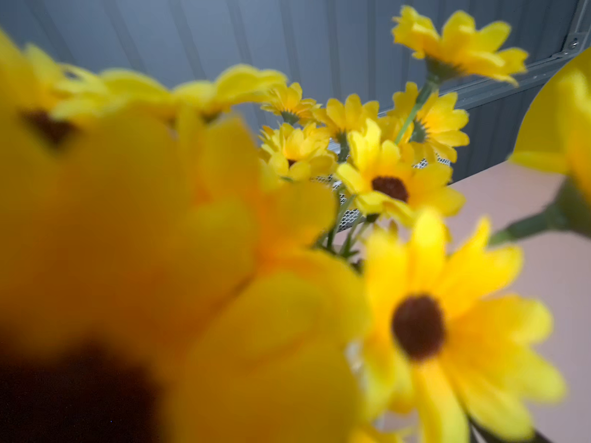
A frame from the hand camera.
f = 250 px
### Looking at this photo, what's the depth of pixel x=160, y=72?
10.0 inches.

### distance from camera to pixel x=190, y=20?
9.6 inches.

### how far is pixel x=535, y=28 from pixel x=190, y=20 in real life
21.3 inches.

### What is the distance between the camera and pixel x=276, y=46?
11.0 inches.

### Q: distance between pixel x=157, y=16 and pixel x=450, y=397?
12.8 inches.

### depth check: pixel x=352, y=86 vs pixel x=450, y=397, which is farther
Pixel x=352, y=86.

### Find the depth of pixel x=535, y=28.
15.7 inches.

